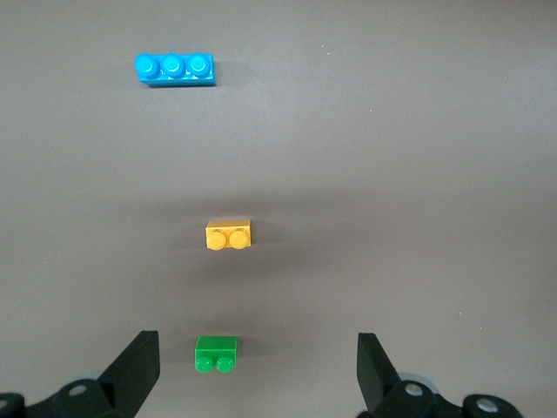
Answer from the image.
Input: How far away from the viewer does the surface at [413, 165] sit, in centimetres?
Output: 52.3
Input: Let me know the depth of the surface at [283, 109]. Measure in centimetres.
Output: 48.6
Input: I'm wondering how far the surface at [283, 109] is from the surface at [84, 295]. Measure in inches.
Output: 16.4
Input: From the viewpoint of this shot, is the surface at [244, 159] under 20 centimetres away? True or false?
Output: False
